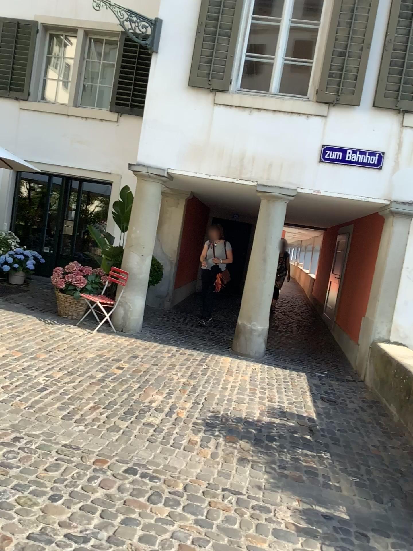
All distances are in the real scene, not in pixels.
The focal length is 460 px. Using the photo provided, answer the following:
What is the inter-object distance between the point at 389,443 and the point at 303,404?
862 mm

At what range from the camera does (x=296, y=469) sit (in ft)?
10.5

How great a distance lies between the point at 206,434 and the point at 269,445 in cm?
49

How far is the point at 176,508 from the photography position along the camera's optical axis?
2467 mm

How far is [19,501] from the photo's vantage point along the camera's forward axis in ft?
7.49

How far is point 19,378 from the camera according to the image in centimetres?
390

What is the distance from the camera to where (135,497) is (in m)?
2.50

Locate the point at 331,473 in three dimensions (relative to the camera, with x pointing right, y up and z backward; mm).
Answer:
(880, -1417, -3254)

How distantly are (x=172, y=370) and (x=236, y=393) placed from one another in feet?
2.59

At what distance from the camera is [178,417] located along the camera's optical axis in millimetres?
3721

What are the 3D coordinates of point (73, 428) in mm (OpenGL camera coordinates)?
(-927, -1065, -3162)

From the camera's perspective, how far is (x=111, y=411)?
11.7ft

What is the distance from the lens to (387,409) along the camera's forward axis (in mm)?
4828

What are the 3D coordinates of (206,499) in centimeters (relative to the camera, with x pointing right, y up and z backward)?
(-1, -128, -261)

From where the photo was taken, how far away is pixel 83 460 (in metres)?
2.76
